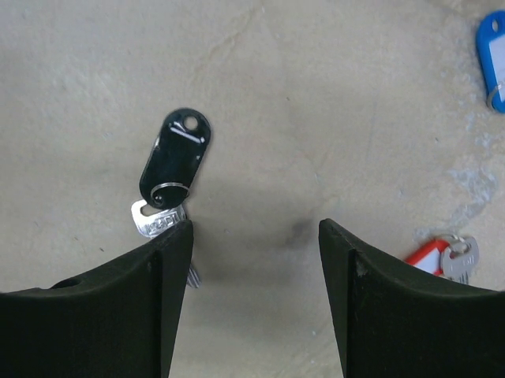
Operator: My fingers vs the blue-tagged key at (491,29): how far apart, left to right?
Options: left 112 mm | right 112 mm
Robot: right 112 mm
Operator: The gripper needs to line up with the red-tagged key at (424,259); what side-to-side move does that take?
Options: left 93 mm | right 93 mm
Robot: right 93 mm
Operator: depth of the red-tagged key at (424,259)
Options: 169 mm | 65 mm | 105 mm
Robot: 169 mm
